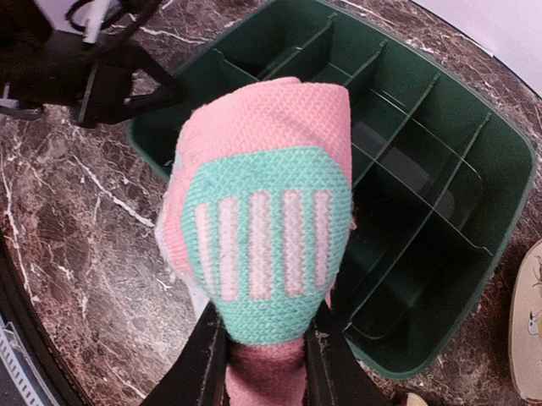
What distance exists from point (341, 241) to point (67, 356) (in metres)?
0.36

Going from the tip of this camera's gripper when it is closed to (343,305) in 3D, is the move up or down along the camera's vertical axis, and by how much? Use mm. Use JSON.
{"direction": "down", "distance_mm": 59}

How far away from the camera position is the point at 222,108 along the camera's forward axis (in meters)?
0.07

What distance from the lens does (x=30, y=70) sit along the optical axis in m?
0.13

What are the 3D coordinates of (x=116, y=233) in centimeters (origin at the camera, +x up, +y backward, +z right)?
(-3.3, -29.5, -16.3)

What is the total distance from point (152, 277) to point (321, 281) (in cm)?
25.3

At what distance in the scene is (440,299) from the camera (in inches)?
7.75

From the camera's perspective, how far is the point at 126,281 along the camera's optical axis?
0.915ft

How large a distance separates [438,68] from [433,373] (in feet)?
0.94

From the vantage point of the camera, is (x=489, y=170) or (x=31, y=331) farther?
(x=31, y=331)

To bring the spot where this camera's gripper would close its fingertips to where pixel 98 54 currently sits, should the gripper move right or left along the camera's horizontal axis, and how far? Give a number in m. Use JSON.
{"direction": "left", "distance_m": 0.110}

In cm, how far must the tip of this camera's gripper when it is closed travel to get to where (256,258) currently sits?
2.5

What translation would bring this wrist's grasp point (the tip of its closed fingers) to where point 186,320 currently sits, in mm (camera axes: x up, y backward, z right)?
(-84, -181, -75)

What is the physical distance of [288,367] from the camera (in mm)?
66

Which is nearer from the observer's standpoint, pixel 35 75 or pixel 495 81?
pixel 35 75

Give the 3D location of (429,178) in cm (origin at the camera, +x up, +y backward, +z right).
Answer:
(2.6, -26.3, 17.1)

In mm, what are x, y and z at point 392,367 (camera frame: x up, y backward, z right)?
(-111, -162, 88)

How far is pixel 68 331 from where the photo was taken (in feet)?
0.89

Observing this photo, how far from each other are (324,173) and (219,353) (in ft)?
0.15

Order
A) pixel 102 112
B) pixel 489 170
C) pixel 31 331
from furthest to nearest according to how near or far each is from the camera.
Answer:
pixel 31 331, pixel 489 170, pixel 102 112

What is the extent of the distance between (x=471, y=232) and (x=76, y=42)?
362 millimetres

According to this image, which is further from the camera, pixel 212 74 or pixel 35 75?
pixel 212 74

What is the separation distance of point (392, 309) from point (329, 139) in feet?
0.75

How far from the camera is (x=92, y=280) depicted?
28.4 cm

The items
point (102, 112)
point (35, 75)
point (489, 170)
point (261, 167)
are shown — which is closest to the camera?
point (261, 167)

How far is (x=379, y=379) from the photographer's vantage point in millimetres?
224

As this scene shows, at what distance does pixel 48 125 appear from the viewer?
14.19 inches
